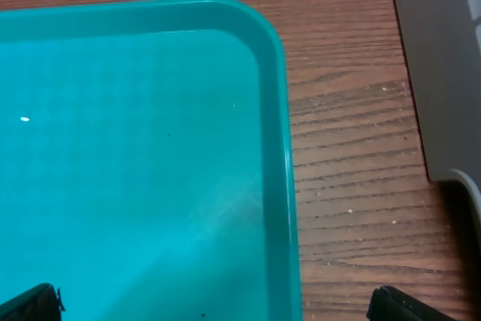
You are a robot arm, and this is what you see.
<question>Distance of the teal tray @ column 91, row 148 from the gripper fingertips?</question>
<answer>0.16 m</answer>
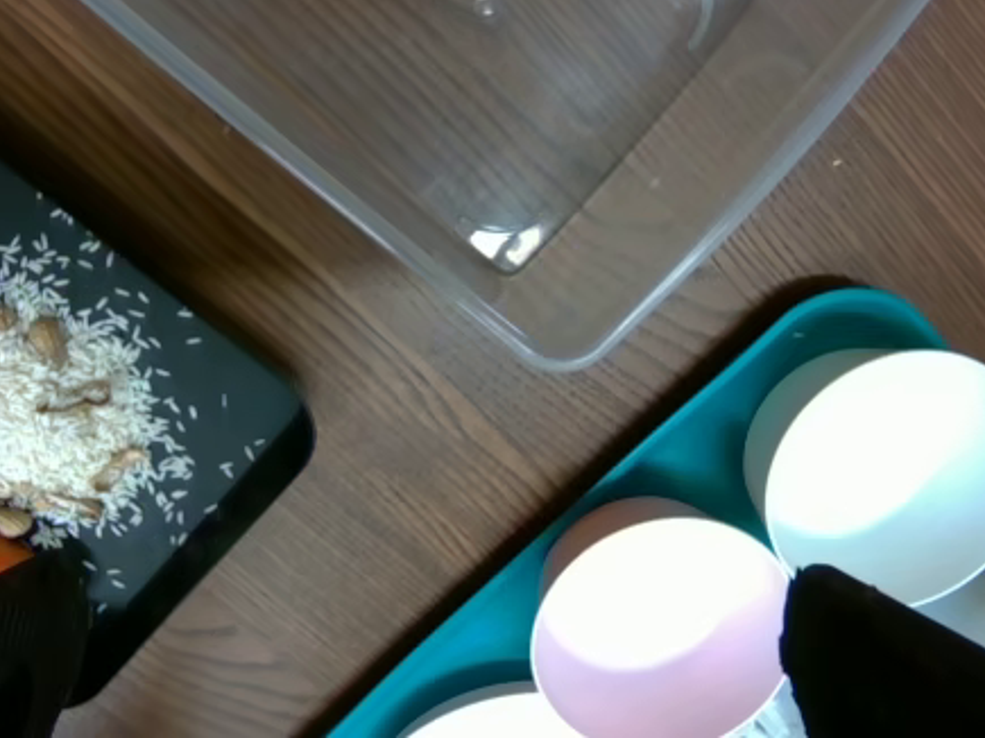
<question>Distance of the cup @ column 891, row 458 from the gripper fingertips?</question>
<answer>0.33 m</answer>
